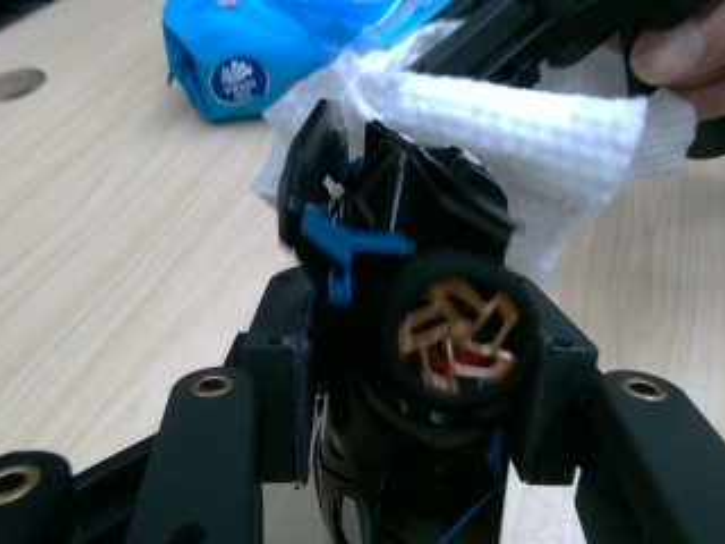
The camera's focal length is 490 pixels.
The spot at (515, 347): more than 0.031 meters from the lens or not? Yes.
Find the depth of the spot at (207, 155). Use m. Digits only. 0.30
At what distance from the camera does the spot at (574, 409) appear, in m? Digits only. 0.08
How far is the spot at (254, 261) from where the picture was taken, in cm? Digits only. 25
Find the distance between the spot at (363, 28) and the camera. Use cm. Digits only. 29
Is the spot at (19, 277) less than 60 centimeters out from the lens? Yes.
